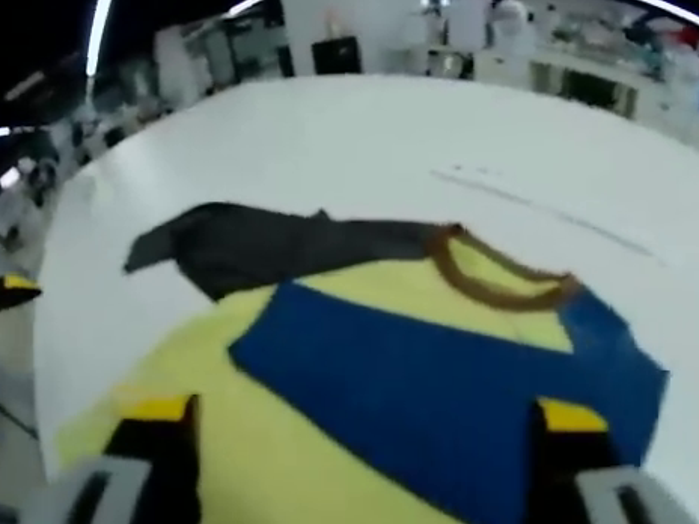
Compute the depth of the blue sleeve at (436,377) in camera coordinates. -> about 19.1cm
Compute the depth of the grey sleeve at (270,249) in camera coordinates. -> about 31.9cm
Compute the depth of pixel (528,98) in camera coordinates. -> about 65.3cm
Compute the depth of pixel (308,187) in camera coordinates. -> about 41.8cm
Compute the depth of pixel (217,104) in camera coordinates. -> about 118.2cm
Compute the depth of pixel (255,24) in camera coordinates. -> about 411.2cm
